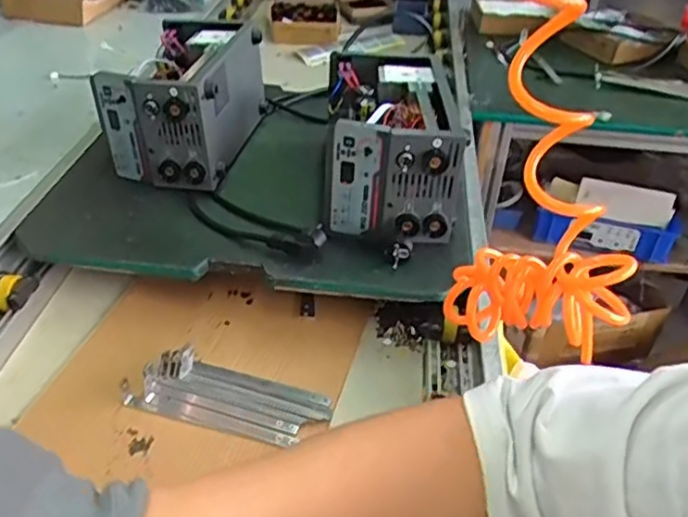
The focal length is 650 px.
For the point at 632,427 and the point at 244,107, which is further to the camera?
the point at 244,107

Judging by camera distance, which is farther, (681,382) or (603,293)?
(603,293)

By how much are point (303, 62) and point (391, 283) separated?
95.7 cm

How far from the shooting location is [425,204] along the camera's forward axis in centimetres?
82.1

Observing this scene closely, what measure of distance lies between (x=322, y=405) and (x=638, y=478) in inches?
19.02

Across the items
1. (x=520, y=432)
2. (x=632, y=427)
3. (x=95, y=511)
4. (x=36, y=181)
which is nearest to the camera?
(x=95, y=511)

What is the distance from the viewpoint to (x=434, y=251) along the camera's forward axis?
2.779 ft

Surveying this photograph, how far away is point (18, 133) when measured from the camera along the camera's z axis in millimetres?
1027

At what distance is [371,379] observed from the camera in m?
0.804

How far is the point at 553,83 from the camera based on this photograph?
1377 mm

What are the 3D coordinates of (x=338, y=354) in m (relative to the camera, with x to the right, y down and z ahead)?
(-0.007, 0.121, 0.826)

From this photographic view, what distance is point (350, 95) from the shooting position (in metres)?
0.927

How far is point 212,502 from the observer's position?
0.898 ft

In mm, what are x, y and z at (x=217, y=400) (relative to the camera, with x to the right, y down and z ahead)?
(-144, 161, 736)

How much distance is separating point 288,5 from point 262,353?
1.230 metres

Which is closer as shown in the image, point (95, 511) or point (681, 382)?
point (95, 511)

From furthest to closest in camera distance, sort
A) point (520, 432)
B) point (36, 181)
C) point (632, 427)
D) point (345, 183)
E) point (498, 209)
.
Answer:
point (498, 209), point (36, 181), point (345, 183), point (520, 432), point (632, 427)

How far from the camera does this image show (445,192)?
2.660 ft

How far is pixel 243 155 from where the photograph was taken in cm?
107.4

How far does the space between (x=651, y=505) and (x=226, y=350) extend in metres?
0.611

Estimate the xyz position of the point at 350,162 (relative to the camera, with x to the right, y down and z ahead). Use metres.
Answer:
(0.008, -0.117, 0.799)

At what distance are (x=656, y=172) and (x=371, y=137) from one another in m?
0.992

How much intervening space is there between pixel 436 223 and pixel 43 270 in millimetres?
509
